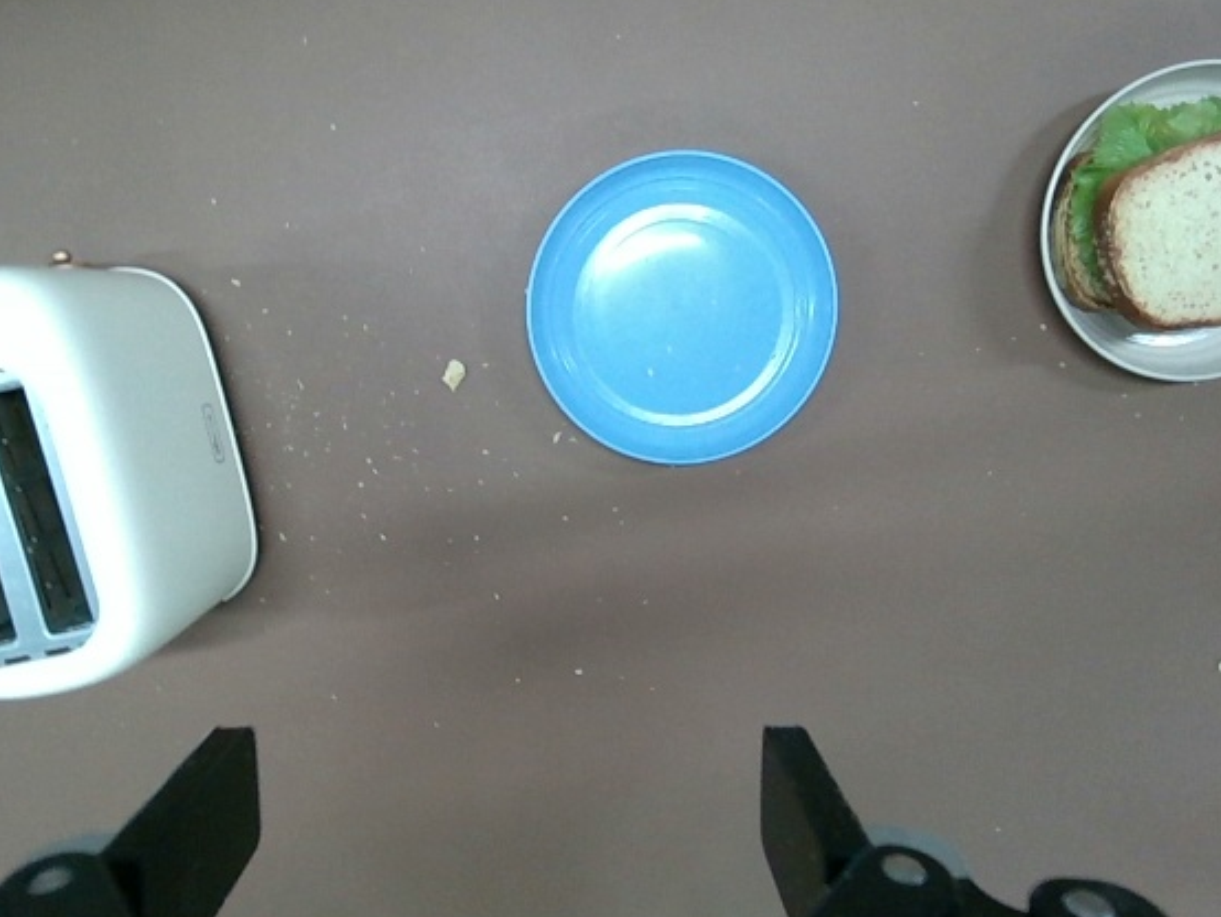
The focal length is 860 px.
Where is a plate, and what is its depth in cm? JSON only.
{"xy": [684, 292], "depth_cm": 55.8}
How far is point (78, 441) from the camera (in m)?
0.42
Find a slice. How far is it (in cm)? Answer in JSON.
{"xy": [1180, 223], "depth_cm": 50.1}
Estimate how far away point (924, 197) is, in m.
0.56
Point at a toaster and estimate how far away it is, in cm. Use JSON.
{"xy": [47, 461], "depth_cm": 42.4}
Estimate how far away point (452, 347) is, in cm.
57.4
